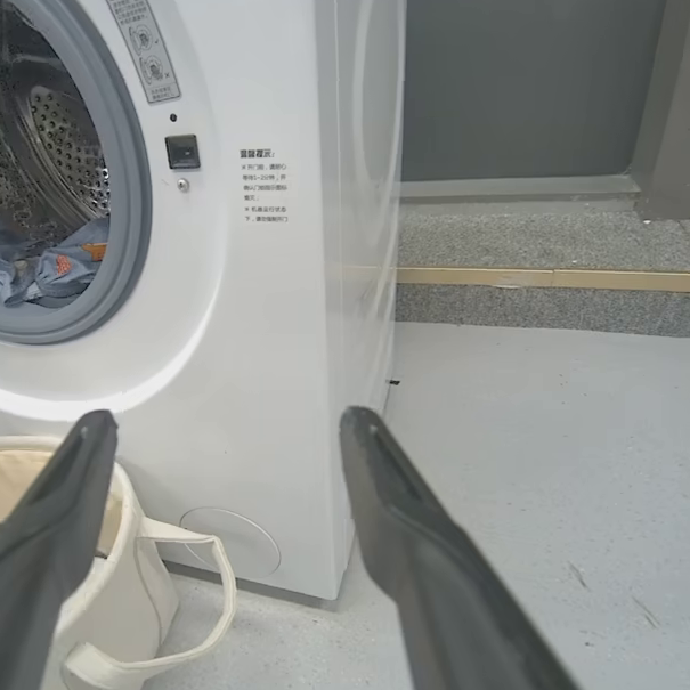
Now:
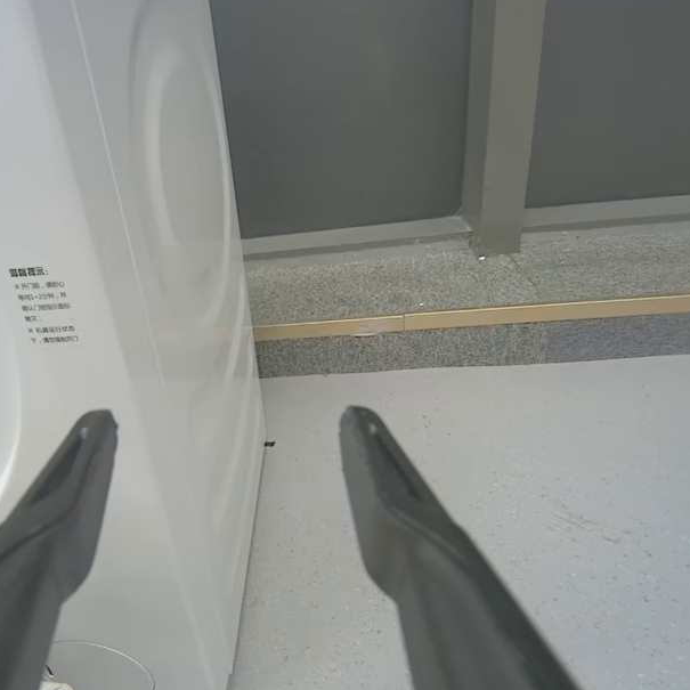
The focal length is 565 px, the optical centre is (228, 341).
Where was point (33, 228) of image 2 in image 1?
[269, 114]
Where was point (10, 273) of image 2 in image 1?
[240, 153]
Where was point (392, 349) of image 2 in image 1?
[532, 305]
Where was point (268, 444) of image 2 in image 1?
[393, 382]
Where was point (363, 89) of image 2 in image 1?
[538, 29]
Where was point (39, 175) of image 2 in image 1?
[285, 63]
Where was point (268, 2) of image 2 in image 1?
out of view
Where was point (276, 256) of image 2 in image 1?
[421, 201]
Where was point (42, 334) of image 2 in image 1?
[256, 213]
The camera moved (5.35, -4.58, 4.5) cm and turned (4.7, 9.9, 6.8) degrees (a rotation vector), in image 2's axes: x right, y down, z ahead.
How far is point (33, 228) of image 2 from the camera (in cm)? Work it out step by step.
Same point in image 1: (269, 114)
Lens distortion: small
Corrected for the turn = (269, 114) rotated by (-4.7, -9.9, -6.8) degrees = (148, 168)
Disparity in x = 148 - 33 = 115 px
Pixels from centre = 148 - 228 = -80 px
Depth = (focal length × move right - pixels from centre × move ahead) / disparity = (565 × 5.35 - (-80) × 4.5) / 115 = (3022.75 - (-360)) / 115 = 3382.75 / 115 = 29.4 cm
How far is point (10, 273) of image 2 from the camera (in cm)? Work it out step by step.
Same point in image 1: (240, 153)
Lens distortion: small
Corrected for the turn = (240, 153) rotated by (-4.7, -9.9, -6.8) degrees = (123, 207)
Disparity in x = 123 - 10 = 113 px
Pixels from centre = 123 - 228 = -105 px
Depth = (focal length × move right - pixels from centre × move ahead) / disparity = (565 × 5.35 - (-105) × 4.5) / 113 = (3022.75 - (-472.5)) / 113 = 3495.25 / 113 = 30.9 cm
